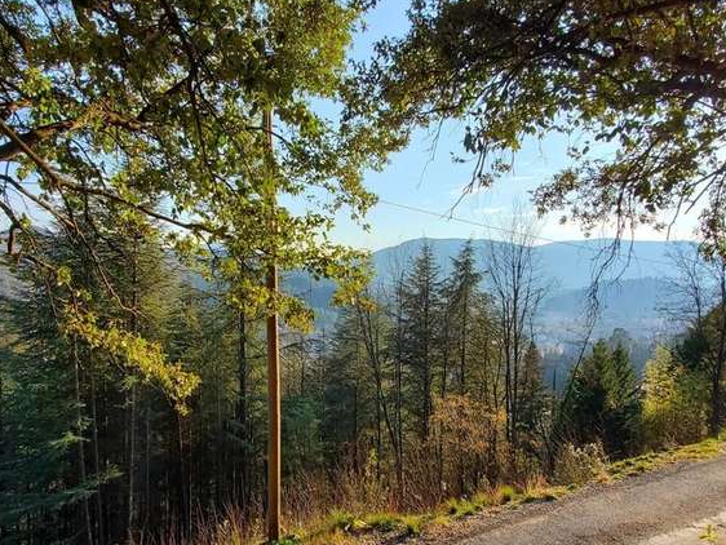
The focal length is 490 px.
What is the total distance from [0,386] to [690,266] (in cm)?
2753

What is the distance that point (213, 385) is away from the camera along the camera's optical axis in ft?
67.7

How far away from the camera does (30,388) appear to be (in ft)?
52.6

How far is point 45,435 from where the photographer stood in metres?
16.2

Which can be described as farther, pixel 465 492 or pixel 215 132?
pixel 465 492

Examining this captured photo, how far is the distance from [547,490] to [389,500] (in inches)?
105

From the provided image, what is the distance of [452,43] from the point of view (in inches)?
160

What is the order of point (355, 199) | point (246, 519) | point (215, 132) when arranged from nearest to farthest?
point (215, 132), point (355, 199), point (246, 519)

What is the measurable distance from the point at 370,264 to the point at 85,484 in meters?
15.9

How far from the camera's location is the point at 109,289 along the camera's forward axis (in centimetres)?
467

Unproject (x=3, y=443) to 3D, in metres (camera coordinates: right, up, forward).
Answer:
(-13.95, -6.76, 17.99)

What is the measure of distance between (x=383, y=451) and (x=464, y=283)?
9369mm

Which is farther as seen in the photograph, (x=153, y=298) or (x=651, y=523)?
(x=153, y=298)

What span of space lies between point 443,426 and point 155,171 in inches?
558

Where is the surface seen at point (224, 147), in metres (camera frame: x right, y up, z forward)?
(-1.18, 1.00, 4.22)

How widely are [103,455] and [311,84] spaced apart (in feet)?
61.9

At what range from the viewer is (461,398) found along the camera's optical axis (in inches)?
667

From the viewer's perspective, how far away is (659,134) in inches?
131

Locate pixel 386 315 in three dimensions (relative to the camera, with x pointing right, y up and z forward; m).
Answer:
(1.14, -2.45, 24.80)

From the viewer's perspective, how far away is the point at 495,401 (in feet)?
74.7

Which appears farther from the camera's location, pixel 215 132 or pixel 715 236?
pixel 715 236

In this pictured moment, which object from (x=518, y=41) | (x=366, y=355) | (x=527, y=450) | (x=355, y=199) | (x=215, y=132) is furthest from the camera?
(x=366, y=355)

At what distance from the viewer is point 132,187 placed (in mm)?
4785
